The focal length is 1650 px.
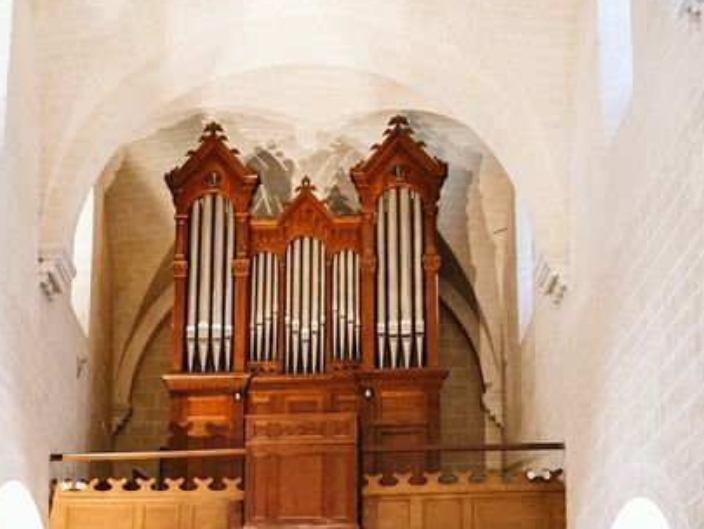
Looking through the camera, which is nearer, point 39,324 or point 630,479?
point 630,479

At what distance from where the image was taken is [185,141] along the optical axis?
18349mm

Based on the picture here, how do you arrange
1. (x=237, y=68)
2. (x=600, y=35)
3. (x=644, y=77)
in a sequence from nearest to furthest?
(x=644, y=77) → (x=600, y=35) → (x=237, y=68)

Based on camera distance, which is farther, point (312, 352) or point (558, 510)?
point (312, 352)

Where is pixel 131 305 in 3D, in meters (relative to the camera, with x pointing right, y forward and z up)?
(-2.55, 19.05, -0.47)

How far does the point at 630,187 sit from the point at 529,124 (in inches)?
133

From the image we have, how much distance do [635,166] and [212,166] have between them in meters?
6.87

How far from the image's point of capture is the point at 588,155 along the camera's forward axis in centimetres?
1354

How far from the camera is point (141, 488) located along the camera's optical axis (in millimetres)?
14270

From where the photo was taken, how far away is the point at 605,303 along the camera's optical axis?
482 inches

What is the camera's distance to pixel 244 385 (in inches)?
650

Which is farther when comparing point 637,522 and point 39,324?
point 39,324

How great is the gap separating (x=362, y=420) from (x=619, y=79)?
198 inches

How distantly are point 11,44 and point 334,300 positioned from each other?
5217mm

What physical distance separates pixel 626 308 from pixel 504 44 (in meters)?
3.87

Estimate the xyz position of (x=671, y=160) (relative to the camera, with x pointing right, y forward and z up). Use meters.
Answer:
(1.93, 10.10, 0.63)

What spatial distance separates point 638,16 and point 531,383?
568cm

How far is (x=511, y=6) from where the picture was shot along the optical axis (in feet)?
47.0

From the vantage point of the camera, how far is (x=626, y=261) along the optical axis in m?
11.5

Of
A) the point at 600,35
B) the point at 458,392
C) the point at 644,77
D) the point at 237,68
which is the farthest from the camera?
the point at 458,392

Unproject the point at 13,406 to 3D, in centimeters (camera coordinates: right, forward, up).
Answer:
(-264, 1279, -110)

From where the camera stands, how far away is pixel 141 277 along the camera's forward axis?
19.0 metres

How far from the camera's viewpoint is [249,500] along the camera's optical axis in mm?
13996
